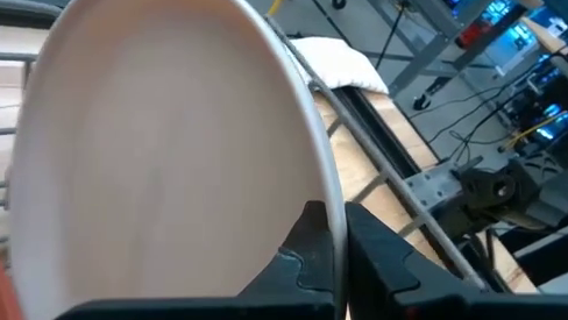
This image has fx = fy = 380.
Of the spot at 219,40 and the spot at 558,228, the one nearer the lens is the spot at 219,40.
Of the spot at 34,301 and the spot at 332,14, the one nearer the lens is the spot at 34,301.
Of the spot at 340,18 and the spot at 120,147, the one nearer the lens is the spot at 120,147.
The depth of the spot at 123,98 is 16.6 centimeters.
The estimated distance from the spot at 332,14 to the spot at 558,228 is 249.4 centimeters.
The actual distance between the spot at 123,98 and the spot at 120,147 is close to 2.2 centimeters.
